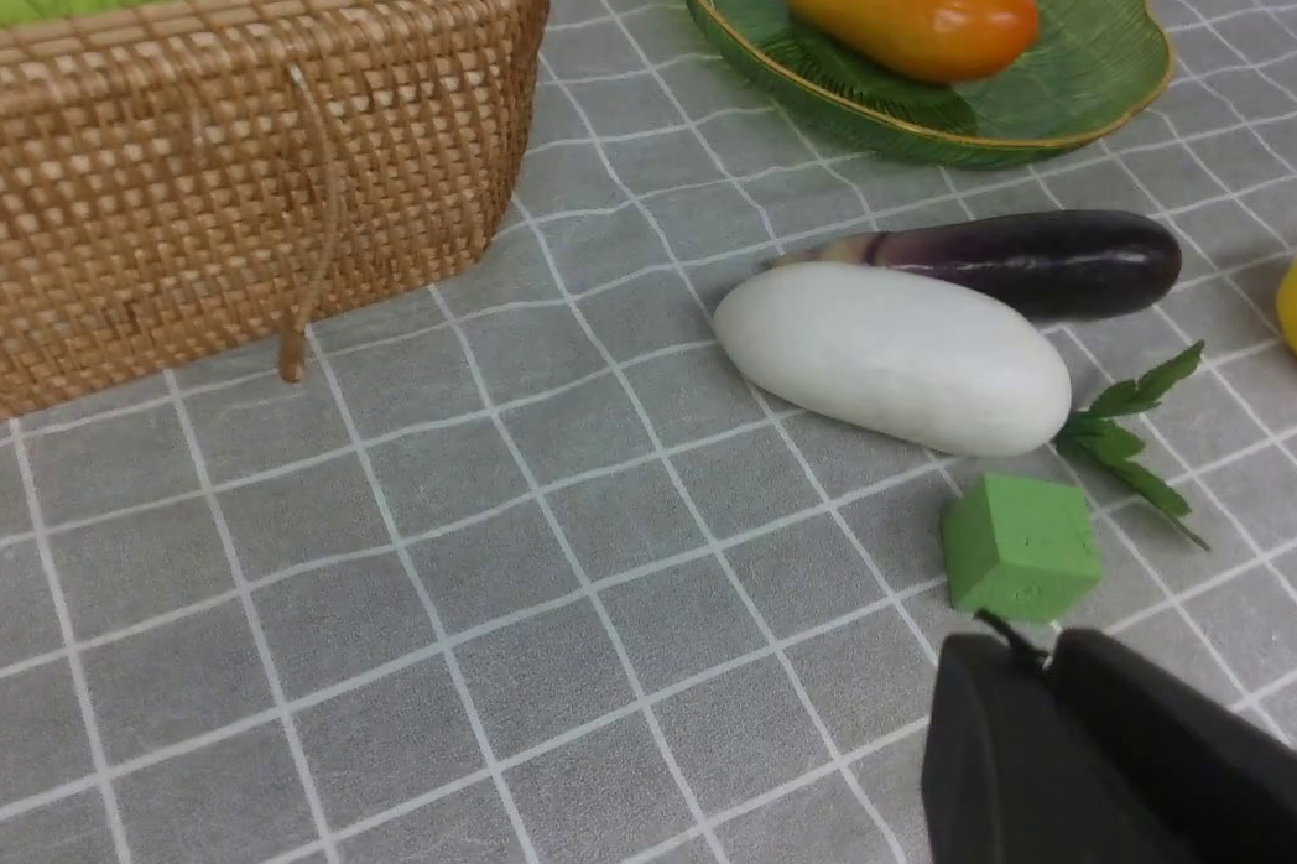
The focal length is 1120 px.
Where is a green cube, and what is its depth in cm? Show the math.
Location: (1025, 568)
Opposite edges: (944, 548), (1095, 548)
Apparent span = 1095 − 944 = 151 px
Physical span ≈ 4.8 cm
Depth = focal length × physical span / apparent span = 1120 × 4.8 / 151 = 35.6 cm
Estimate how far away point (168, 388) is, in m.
0.376
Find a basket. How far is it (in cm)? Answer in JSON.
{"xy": [112, 191], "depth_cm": 31.3}
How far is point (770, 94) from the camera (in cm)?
50.4
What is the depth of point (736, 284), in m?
0.453
